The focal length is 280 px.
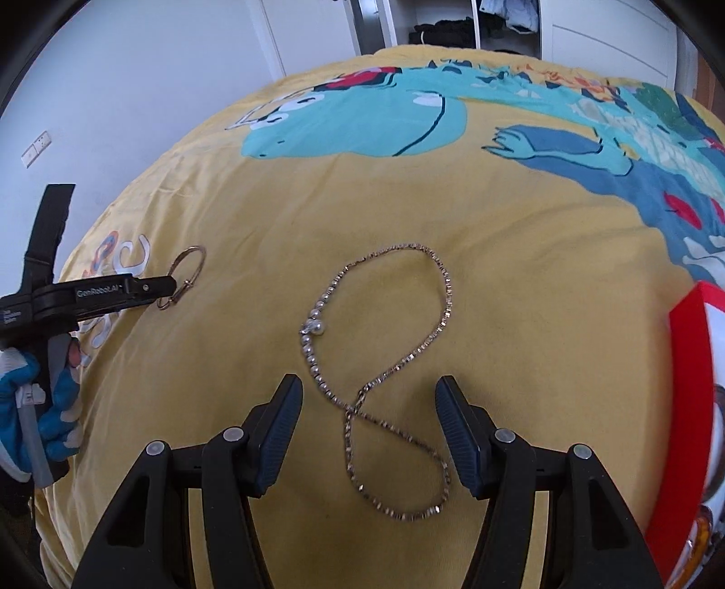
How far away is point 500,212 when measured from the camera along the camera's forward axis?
0.521ft

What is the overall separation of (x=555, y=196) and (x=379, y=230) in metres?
0.134

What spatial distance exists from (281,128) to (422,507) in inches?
17.22

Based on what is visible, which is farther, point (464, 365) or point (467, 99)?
point (467, 99)

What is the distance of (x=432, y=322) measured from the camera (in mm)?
134

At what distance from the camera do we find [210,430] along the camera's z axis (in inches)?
4.85

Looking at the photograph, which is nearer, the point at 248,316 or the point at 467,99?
the point at 248,316

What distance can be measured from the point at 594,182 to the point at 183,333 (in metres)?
0.344

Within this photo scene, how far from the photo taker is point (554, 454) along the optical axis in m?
0.065

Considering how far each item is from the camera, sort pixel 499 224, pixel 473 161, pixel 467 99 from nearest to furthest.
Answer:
pixel 499 224 < pixel 473 161 < pixel 467 99

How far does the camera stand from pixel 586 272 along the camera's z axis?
4.91 inches

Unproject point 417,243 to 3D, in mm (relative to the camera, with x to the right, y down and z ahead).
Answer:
(28, -38, 158)

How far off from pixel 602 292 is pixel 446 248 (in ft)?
0.321

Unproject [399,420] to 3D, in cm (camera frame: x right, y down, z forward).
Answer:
(1.3, 4.8, 11.4)

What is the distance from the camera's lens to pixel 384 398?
12.0 cm

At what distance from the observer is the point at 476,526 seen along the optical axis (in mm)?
82

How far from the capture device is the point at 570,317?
4.56 inches
